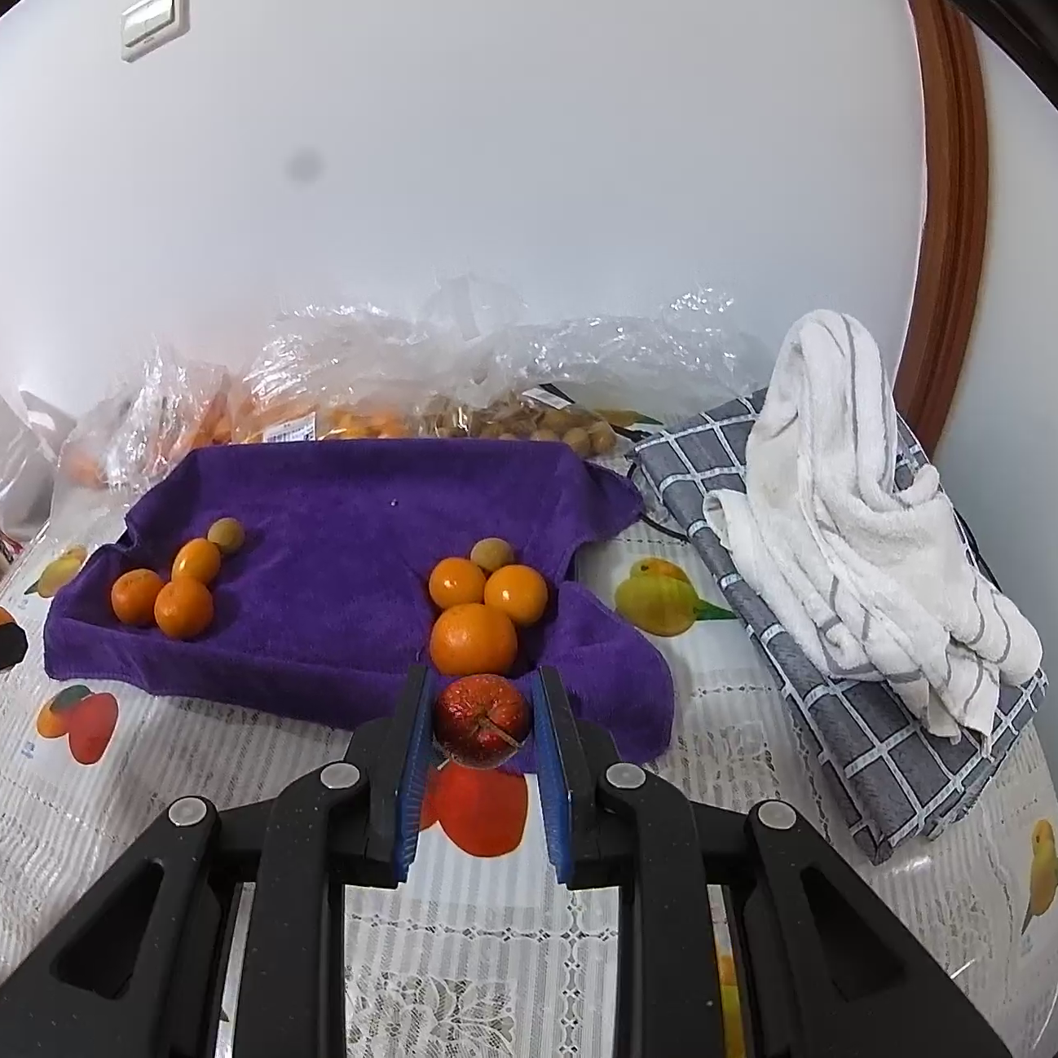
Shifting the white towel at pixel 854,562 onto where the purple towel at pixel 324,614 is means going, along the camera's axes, 287mm to the left, 32mm down and 79mm forward.
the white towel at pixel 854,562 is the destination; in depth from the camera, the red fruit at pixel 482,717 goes farther
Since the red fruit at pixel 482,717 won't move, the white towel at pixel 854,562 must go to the left in the image to meet it.
